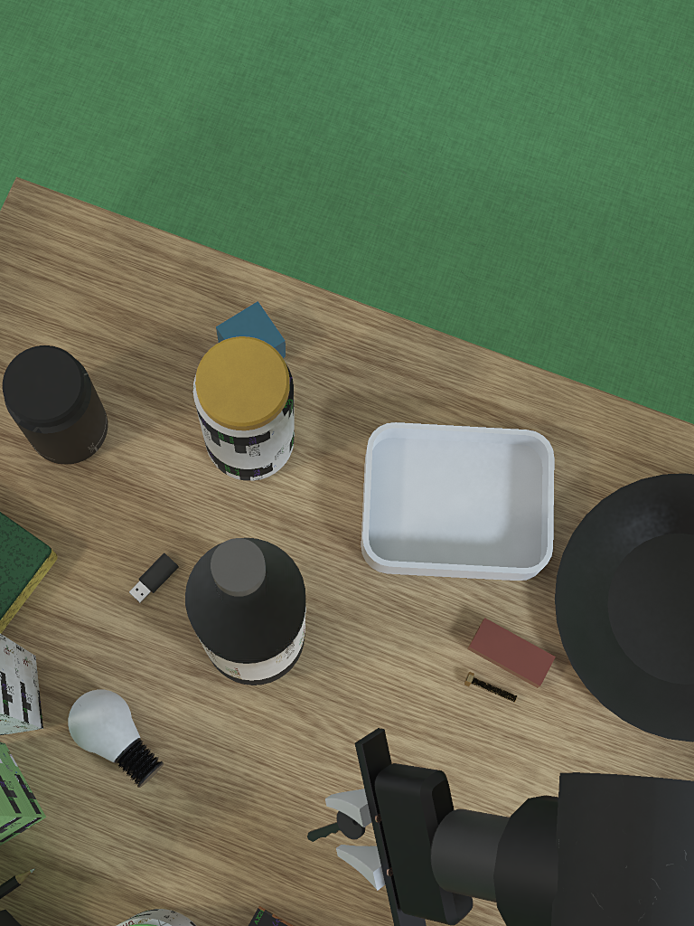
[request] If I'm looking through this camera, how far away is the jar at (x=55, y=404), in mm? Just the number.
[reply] 996
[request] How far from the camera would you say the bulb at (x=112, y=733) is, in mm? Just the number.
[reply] 1016
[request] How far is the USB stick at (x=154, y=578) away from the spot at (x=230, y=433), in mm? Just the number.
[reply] 162
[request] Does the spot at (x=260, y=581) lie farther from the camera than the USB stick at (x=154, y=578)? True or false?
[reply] false
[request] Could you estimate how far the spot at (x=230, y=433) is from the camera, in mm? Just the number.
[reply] 975
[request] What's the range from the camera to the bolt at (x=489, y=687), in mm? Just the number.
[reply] 1066
